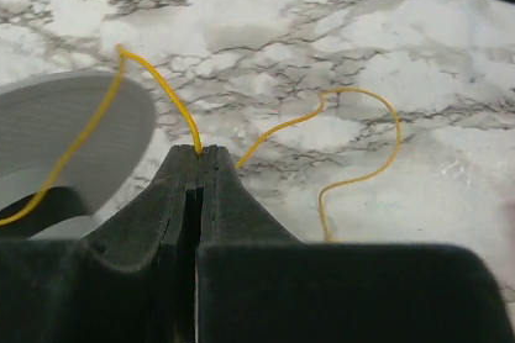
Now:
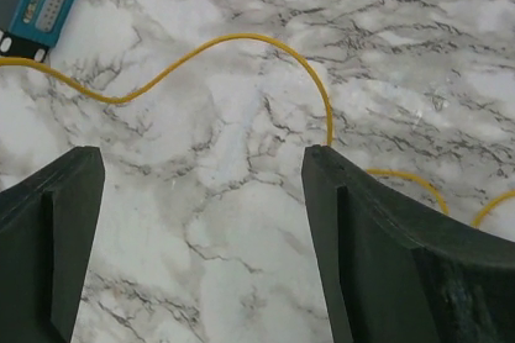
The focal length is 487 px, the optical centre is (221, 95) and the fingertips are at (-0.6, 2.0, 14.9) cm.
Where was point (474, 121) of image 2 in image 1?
[263, 149]
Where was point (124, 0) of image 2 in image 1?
out of view
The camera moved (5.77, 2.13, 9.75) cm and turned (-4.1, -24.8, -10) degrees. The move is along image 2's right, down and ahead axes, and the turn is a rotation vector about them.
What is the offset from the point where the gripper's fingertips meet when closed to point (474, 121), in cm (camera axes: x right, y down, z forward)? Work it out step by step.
Match in image 1: (263, 149)
Lens distortion: small
Without the rotation = (263, 149) rotated by (4.1, 24.8, 10) degrees = (488, 146)
Shift in y = 146 - 121 = 25 px
Pixels from centre = 146 - 95 = 51 px
Depth = (focal length · move down - pixels from centre · move ahead) / shift = (487 · 2.13 - 51 · 9.75) / 25 = (1037.31 - 497.25) / 25 = 540.06 / 25 = 21.6 cm
Right of the camera = (x - centre x) · depth / focal length = (474 - 221) · 21.6 / 487 = 11.2 cm
Down from the camera = (y - centre y) · depth / focal length = (121 - 95) · 21.6 / 487 = 1.2 cm
Offset = (right, down, depth) - fingertips = (11.2, 1.2, 21.6) - (-0.6, 2.0, 14.9) = (11.8, -0.8, 6.7) cm
Between the fingers? no
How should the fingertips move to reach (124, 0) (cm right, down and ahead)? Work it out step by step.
Match in image 1: out of view, so can't triangulate
Depth by eye ≈ 37.3 cm
Right of the camera = (x - centre x) · depth / focal length = (124 - 221) · 37.3 / 487 = -7.4 cm
Down from the camera = (y - centre y) · depth / focal length = (0 - 95) · 37.3 / 487 = -7.3 cm
Offset = (right, down, depth) - fingertips = (-7.4, -7.3, 37.3) - (-0.6, 2.0, 14.9) = (-6.8, -9.3, 22.4) cm
Between the fingers? no
